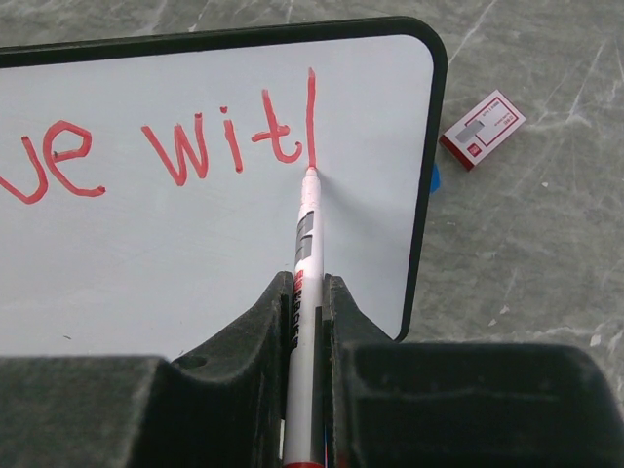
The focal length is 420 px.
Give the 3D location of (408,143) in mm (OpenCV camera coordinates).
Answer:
(44, -41, 192)

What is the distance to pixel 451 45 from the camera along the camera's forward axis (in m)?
0.38

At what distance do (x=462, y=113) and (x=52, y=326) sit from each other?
342 mm

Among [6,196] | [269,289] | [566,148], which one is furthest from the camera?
[566,148]

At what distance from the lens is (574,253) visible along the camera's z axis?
0.34 metres

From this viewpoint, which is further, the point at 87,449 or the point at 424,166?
the point at 424,166

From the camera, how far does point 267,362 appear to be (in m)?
0.08

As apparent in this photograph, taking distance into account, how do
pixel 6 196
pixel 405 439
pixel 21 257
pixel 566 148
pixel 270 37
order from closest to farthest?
pixel 405 439 < pixel 270 37 < pixel 6 196 < pixel 21 257 < pixel 566 148

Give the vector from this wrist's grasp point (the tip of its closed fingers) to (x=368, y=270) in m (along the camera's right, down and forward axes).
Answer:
(0.032, 0.003, 0.094)

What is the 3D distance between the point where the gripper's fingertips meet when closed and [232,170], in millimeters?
69

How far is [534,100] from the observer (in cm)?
37.3

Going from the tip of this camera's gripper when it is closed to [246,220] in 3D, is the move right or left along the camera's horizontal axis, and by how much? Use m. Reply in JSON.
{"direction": "left", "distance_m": 0.032}

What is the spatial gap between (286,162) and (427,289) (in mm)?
189

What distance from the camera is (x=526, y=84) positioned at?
37.7cm

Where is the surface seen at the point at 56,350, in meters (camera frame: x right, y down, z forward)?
(-0.147, 0.067, 0.247)

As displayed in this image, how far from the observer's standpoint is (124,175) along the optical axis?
0.18 metres

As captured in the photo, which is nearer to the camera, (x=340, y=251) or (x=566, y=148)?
(x=340, y=251)

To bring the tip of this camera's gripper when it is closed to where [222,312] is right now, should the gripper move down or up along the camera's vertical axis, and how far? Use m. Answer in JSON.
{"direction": "down", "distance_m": 0.027}

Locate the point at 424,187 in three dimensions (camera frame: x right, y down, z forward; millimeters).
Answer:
(57, -23, 211)

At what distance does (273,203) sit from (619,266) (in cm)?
31.4

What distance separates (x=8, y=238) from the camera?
19.4 centimetres

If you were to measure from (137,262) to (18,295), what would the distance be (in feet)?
0.21

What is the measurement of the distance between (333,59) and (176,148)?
0.07m

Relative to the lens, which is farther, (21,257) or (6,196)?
(21,257)

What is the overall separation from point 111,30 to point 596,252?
0.45 meters

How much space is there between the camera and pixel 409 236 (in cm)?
23.1

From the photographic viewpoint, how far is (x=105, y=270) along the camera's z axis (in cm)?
21.4
